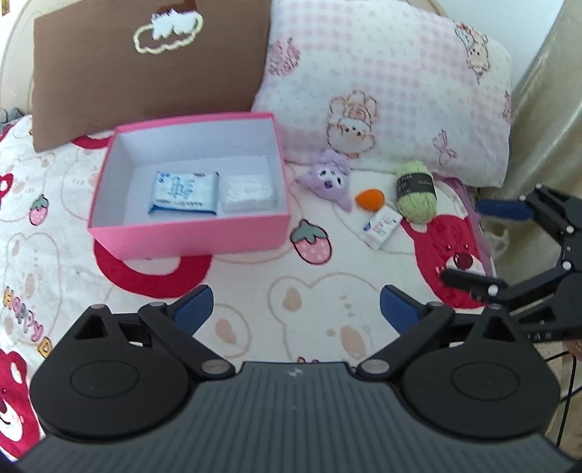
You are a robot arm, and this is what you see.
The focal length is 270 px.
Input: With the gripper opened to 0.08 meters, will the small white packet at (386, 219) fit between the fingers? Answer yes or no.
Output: Yes.
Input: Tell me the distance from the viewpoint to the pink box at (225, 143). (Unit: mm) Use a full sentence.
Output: The estimated depth of the pink box at (225, 143) from the camera is 462 millimeters.
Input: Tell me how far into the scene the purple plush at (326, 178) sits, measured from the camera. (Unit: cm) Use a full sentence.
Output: Seen from the camera, the purple plush at (326, 178) lies at a depth of 45.5 centimeters.
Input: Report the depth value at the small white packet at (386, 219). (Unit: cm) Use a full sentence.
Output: In camera coordinates, the small white packet at (386, 219) has a depth of 45.3 centimeters.
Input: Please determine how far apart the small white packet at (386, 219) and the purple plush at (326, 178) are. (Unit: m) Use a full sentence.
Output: In the real scene, the small white packet at (386, 219) and the purple plush at (326, 178) are separated by 0.127 meters, point to point.
